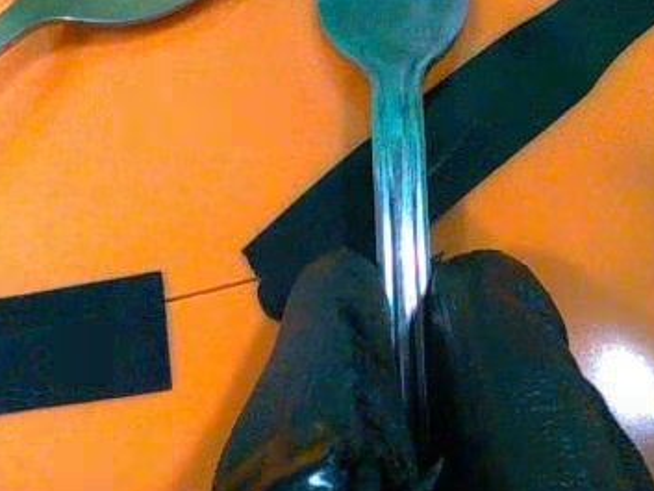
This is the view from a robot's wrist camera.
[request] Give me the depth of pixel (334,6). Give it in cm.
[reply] The depth is 11.2 centimetres.
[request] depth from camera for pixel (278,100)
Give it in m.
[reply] Close to 0.116 metres.
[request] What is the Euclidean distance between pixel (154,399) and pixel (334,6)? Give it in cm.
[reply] About 6.4 centimetres, straight-line.
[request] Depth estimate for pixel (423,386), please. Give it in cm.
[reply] Maybe 9.3 centimetres.
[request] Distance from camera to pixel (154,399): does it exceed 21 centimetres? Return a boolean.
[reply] False
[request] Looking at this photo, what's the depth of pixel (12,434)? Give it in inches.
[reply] It's 4.3 inches away.
